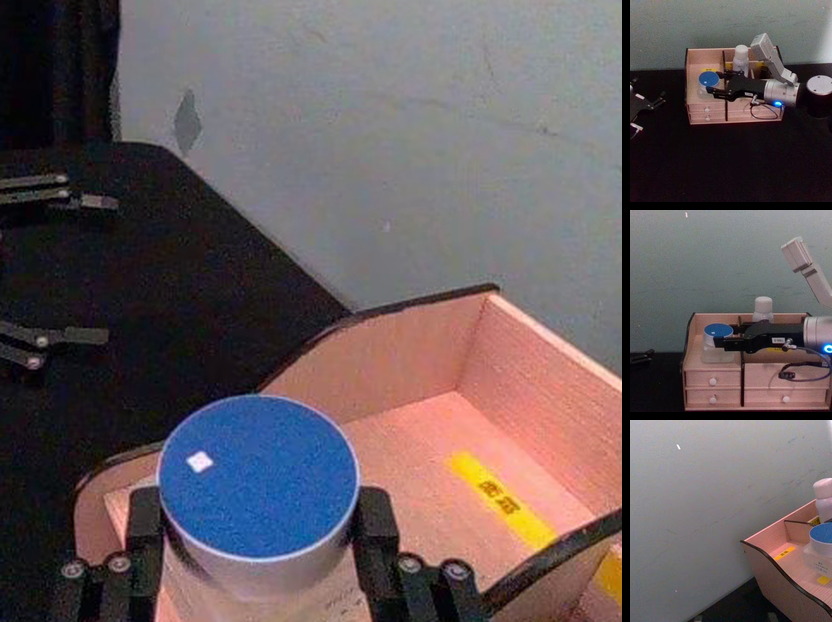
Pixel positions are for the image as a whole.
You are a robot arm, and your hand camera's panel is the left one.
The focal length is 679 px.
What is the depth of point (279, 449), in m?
0.16
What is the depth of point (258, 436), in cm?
16.0
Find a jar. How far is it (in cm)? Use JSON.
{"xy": [253, 482], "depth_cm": 15.3}
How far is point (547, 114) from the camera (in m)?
0.35
